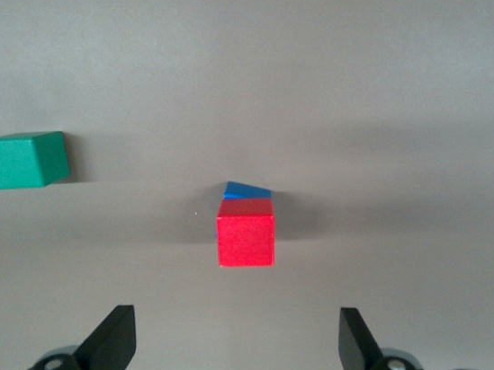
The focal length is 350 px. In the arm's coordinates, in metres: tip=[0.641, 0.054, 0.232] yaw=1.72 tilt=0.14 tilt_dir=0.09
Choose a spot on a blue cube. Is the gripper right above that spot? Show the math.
Blue cube: pixel (245, 189)
Where the gripper would land: (251, 219)
Gap right in the image ≈ -0.009 m
Gap up in the image ≈ 0.007 m
Image right, in the arm's axes = (cos(yaw), sin(yaw)) = (cos(1.72), sin(1.72)) = (-0.149, 0.989)
Image up, in the arm's axes = (-sin(yaw), cos(yaw)) = (-0.989, -0.149)
Move = gap right × image right + gap up × image up = -0.009 × (-0.149, 0.989) + 0.007 × (-0.989, -0.149) = (-0.006, -0.010) m
Goal = tip + move = (0.641, 0.054) + (-0.006, -0.010) = (0.635, 0.044) m
Length of the move = √((-0.006)² + (-0.010)²) = 0.012 m
Lined up (within 0.02 m)? 0.012 < 0.02, so yes
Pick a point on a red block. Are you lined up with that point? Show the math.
Red block: pixel (245, 232)
Where the gripper would land: (251, 219)
Gap right in the image ≈ -0.006 m
Gap up in the image ≈ -0.011 m
Image right, in the arm's axes = (cos(yaw), sin(yaw)) = (cos(1.72), sin(1.72)) = (-0.149, 0.989)
Image up, in the arm's axes = (-sin(yaw), cos(yaw)) = (-0.989, -0.149)
Move = gap right × image right + gap up × image up = -0.006 × (-0.149, 0.989) + (-0.011) × (-0.989, -0.149) = (0.012, -0.004) m
Goal = tip + move = (0.641, 0.054) + (0.012, -0.004) = (0.653, 0.050) m
Length of the move = √(0.012² + (-0.004)²) = 0.013 m
Lined up (within 0.02 m)? 0.013 < 0.02, so yes
